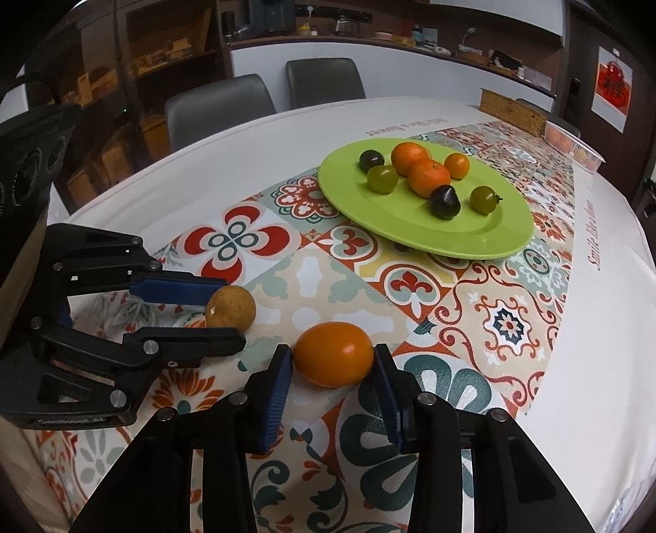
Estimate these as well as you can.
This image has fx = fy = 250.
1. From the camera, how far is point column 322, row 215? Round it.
Roughly 21 centimeters
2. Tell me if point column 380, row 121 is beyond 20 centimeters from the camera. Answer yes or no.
Yes
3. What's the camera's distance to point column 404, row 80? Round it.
Roughly 115 centimeters
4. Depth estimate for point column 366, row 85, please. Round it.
Roughly 103 centimeters
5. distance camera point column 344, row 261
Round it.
Roughly 18 centimeters
